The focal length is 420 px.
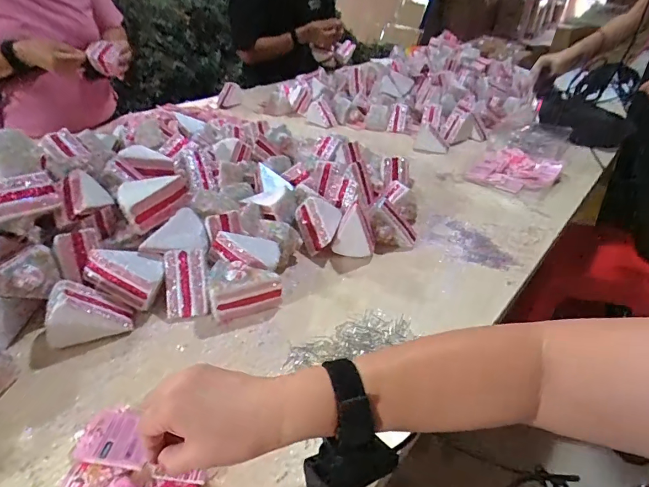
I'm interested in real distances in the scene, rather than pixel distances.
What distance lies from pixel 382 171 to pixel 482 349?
0.515 meters

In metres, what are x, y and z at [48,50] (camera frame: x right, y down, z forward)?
(-0.567, -0.396, 0.870)

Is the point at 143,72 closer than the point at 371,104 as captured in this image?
No

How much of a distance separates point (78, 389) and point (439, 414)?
0.361 m

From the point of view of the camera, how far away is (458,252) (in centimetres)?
68.7

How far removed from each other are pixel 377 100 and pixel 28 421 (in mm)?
1131

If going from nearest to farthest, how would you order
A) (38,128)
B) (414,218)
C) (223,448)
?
(223,448) < (414,218) < (38,128)

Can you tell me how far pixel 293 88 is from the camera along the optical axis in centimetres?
136.1

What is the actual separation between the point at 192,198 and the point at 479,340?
0.439 metres

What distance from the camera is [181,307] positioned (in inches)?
20.90

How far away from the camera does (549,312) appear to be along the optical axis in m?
1.206

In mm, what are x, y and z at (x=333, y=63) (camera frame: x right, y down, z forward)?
(38, -749, 1762)

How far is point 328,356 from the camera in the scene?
48.8cm

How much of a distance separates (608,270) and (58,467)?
1269 mm

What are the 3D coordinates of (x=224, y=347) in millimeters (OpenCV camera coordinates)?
(-117, 122, 498)

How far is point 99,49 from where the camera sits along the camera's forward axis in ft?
2.976

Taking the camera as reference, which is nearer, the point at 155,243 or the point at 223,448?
the point at 223,448

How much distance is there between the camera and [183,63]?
2577 mm

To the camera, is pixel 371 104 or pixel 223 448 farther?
pixel 371 104

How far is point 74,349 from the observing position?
0.483 meters

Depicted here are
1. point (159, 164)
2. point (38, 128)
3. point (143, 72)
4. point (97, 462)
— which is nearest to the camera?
point (97, 462)

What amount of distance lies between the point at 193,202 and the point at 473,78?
117.7 cm

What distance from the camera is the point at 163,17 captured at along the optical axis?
2.449 meters
